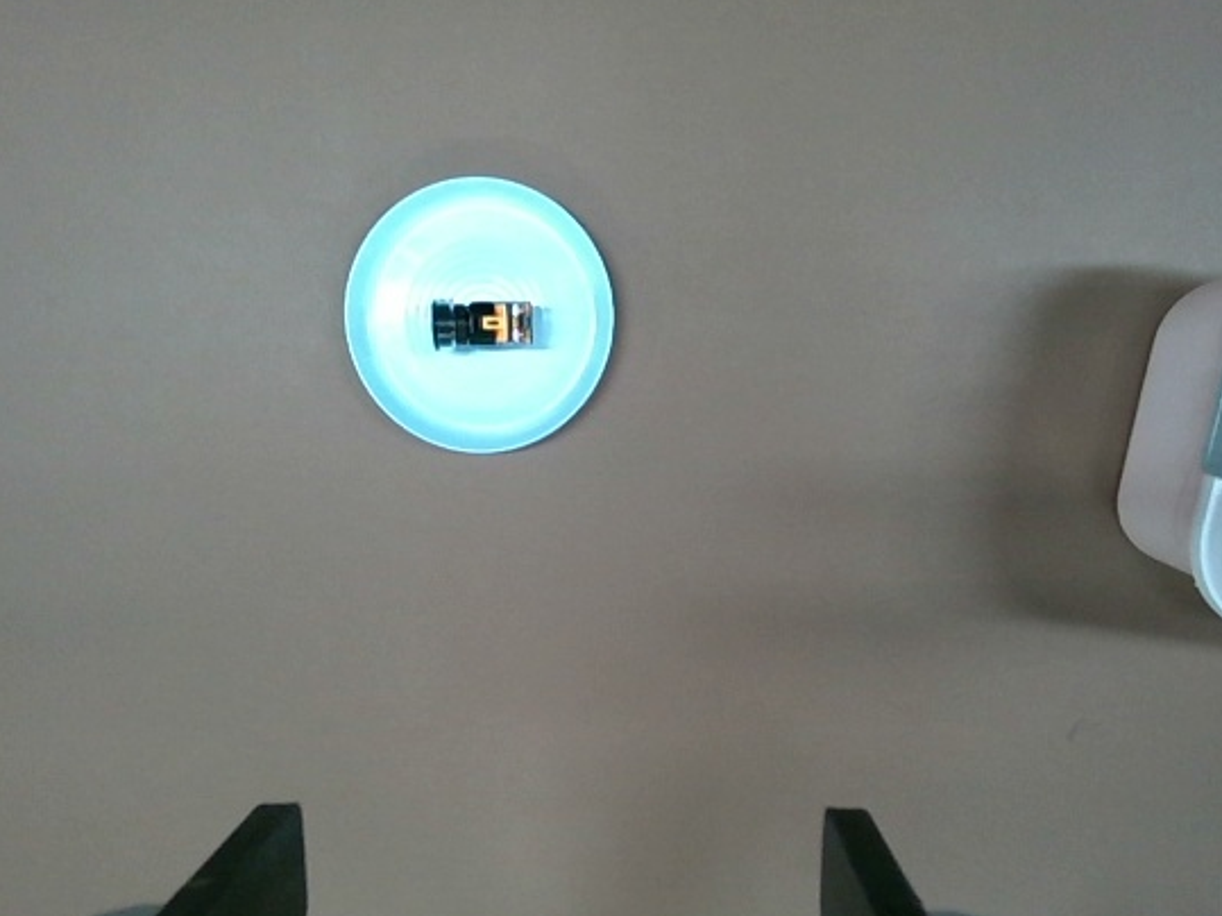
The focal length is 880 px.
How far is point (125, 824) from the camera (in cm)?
69.4
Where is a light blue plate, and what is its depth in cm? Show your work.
Position in the image: (468, 241)
Opposite edges: (479, 177), (479, 452)
Span in the image = 452 - 177 = 275 px
True span ≈ 18.5 cm
Distance = focal length × true span / span in the image = 880 × 18.5 / 275 = 59.2 cm
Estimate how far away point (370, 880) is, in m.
0.699
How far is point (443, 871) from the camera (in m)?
0.696
